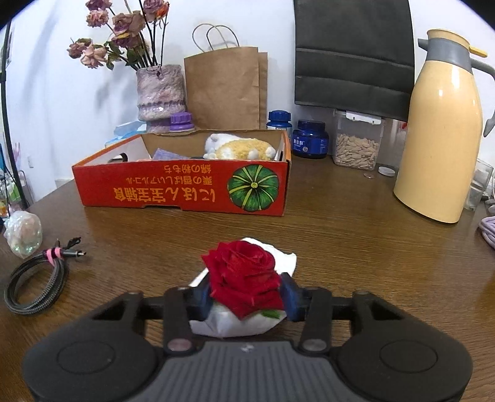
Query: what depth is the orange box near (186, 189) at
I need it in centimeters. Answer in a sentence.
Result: The camera sees the orange box near (186, 189) at a depth of 27.0 cm.
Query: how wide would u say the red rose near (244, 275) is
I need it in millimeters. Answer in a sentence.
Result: The red rose near (244, 275) is approximately 36 mm in width.
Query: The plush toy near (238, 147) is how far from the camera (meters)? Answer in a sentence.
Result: In camera coordinates, the plush toy near (238, 147) has a depth of 0.277 m.
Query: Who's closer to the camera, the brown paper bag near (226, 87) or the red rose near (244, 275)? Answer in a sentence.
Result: Between the brown paper bag near (226, 87) and the red rose near (244, 275), the one that comes first in depth is the red rose.
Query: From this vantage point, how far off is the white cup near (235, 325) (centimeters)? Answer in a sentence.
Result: From where the picture was taken, the white cup near (235, 325) is about 11.6 cm away.
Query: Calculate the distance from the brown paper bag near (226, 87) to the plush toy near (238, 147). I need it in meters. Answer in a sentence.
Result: The real-world distance between the brown paper bag near (226, 87) and the plush toy near (238, 147) is approximately 0.289 m.
